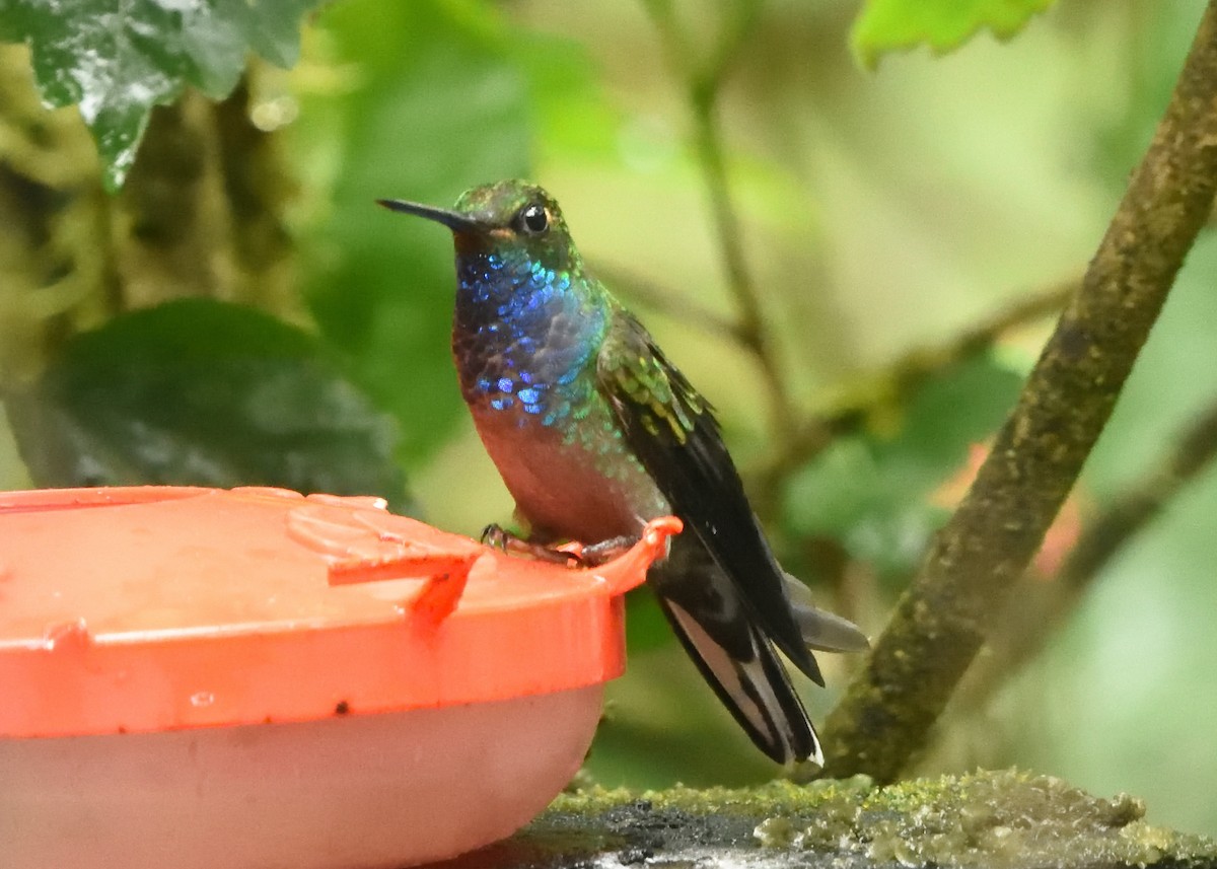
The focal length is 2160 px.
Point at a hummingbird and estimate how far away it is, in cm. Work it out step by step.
Pixel: (622, 453)
Opposite edges: (451, 210), (821, 765)
Size in the image = √((821 - 451)² + (765 - 210)²) = 667 px
True size ≈ 10.3 cm
Depth = focal length × true size / size in the image = 2160 × 10.3 / 667 = 33.4 cm
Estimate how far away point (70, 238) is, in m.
0.46
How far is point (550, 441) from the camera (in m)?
0.33
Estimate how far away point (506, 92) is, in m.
0.48
